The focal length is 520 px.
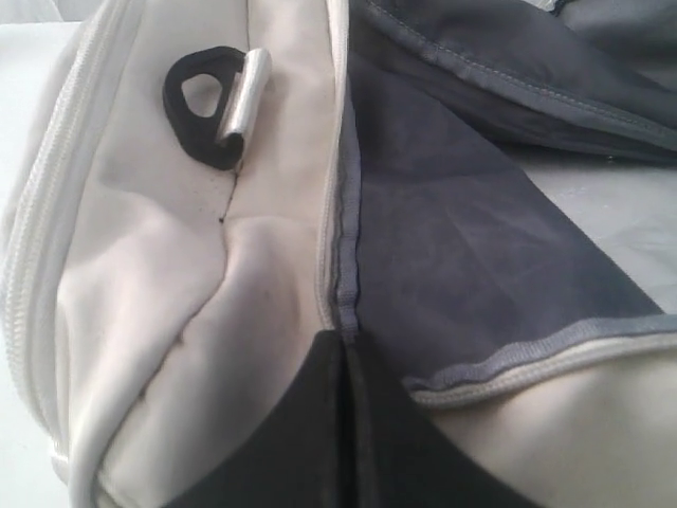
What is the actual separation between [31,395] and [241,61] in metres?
0.12

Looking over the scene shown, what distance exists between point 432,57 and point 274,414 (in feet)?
0.77

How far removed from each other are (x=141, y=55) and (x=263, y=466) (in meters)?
0.14

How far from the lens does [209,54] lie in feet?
0.58

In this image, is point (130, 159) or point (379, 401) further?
point (130, 159)

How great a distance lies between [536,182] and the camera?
27.4 centimetres

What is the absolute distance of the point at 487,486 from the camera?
0.06 m

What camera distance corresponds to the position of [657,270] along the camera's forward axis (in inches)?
8.84

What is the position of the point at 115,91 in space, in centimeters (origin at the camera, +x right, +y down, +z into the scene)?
(-6.4, -4.0, 15.2)

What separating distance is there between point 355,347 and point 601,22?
34.5 centimetres

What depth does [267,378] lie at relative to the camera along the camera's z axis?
0.419ft

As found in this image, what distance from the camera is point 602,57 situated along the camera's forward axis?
0.886 feet

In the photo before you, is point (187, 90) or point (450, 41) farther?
point (450, 41)

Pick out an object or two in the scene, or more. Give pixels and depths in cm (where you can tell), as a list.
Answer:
- D-ring (202, 101)
- duffel bag (160, 274): 12.6 cm

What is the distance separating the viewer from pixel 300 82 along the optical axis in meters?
0.19

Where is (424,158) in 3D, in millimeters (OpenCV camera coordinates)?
(36, -30, 216)

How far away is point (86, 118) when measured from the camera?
14.1cm

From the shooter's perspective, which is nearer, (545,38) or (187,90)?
(187,90)
